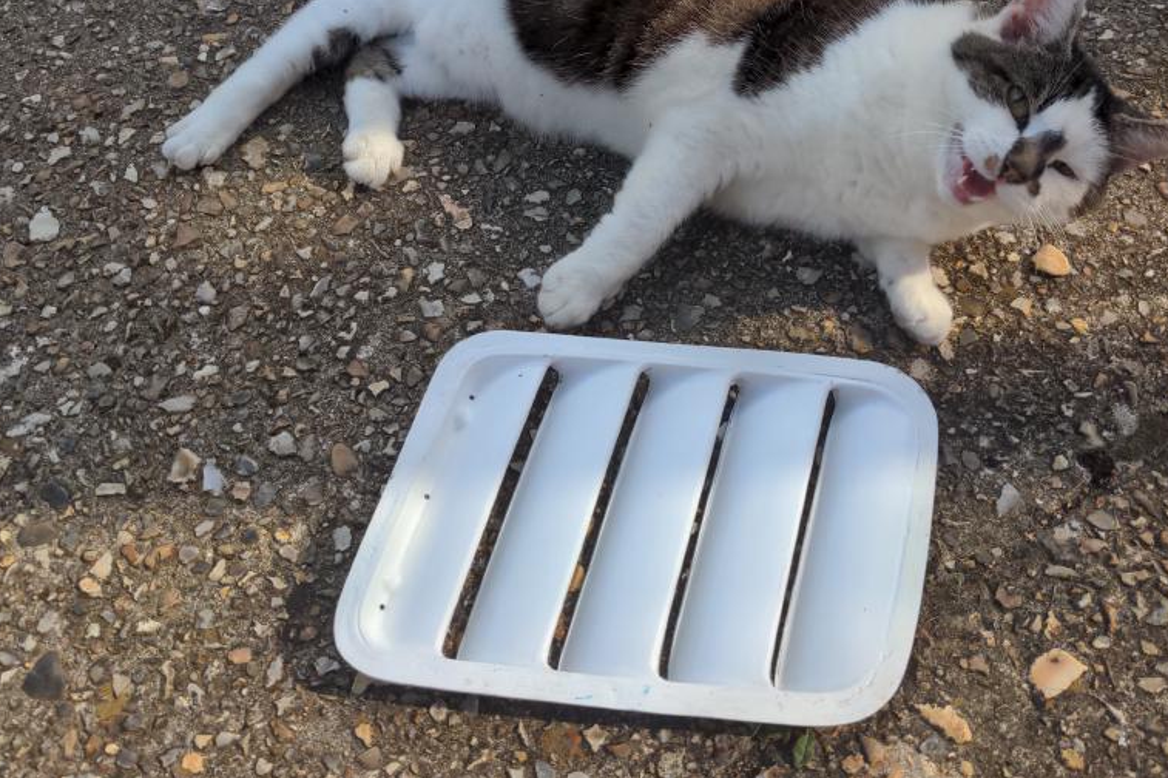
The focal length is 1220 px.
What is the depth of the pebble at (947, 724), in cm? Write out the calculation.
Endpoints: (920, 704), (970, 742)
True span ≈ 3.0 cm
Span in pixels = √((970 - 920)² + (742 - 704)²) = 63 px
Depth = focal length × true span / span in pixels = 1220 × 3.0 / 63 = 58.1 cm
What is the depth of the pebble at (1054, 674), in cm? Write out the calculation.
Endpoints: (1034, 689), (1075, 656)
True span ≈ 2.6 cm
Span in pixels = √((1075 - 1034)² + (689 - 656)²) = 53 px
Depth = focal length × true span / span in pixels = 1220 × 2.6 / 53 = 59.8 cm
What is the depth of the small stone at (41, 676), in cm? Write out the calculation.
Endpoints: (47, 652), (46, 700)
True span ≈ 2.3 cm
Span in pixels = √((47 - 46)² + (700 - 652)²) = 48 px
Depth = focal length × true span / span in pixels = 1220 × 2.3 / 48 = 58.5 cm
